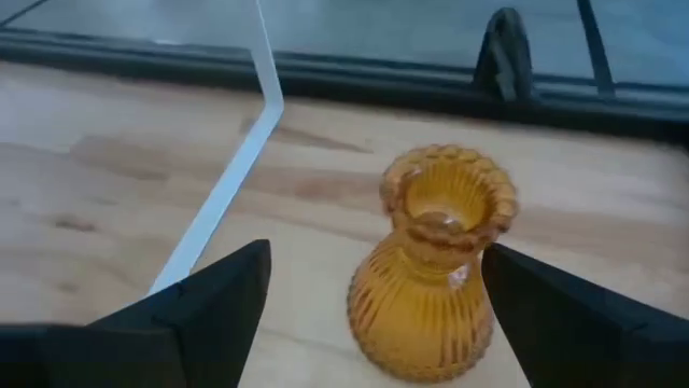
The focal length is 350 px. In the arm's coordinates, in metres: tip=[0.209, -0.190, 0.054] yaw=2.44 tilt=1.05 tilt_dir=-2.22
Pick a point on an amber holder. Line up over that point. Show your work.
Amber holder: pixel (433, 264)
Where the gripper would land: (380, 308)
Gap right in the image: about 0.015 m
Gap up in the image: about -0.003 m
Image right, in the arm's axes = (cos(yaw), sin(yaw)) = (cos(2.44), sin(2.44)) = (-0.764, 0.645)
Image up, in the arm's axes = (-sin(yaw), cos(yaw)) = (-0.645, -0.764)
Move = gap right * image right + gap up * image up = 0.015 * (-0.764, 0.645) + (-0.003) * (-0.645, -0.764) = (-0.010, 0.012) m
Goal = tip + move = (0.209, -0.190) + (-0.010, 0.012) = (0.199, -0.178) m
Length of the move = sqrt((-0.010)^2 + 0.012^2) = 0.016 m
Lined up before the move (within 0.02 m)? 0.016 < 0.02, so yes
